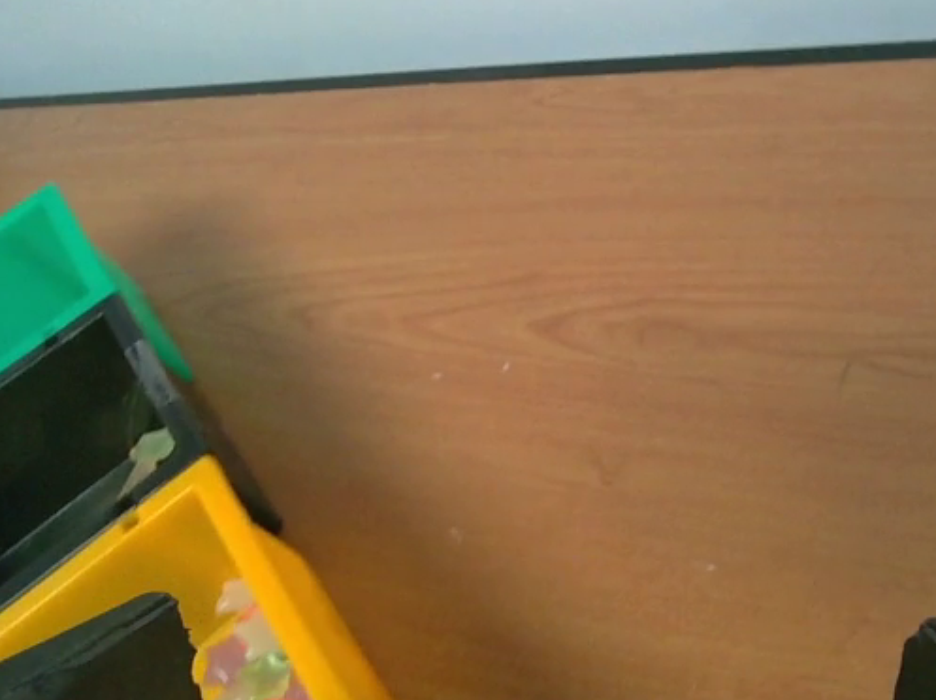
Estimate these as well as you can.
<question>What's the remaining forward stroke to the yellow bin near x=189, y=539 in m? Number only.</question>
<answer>0.148</answer>
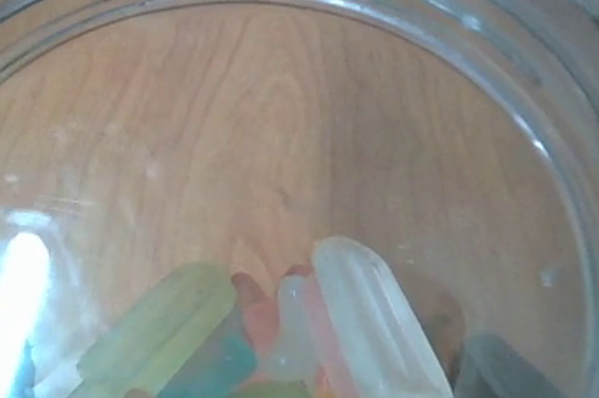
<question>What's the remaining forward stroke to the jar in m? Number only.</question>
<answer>0.140</answer>
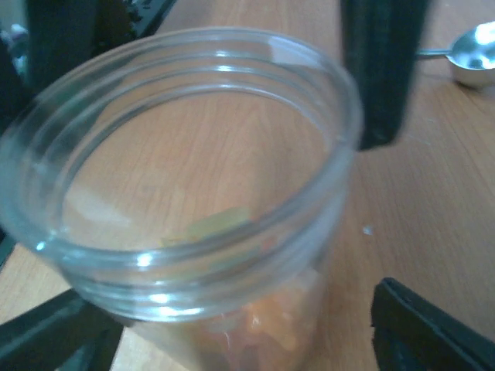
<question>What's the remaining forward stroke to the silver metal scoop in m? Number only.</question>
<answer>0.236</answer>
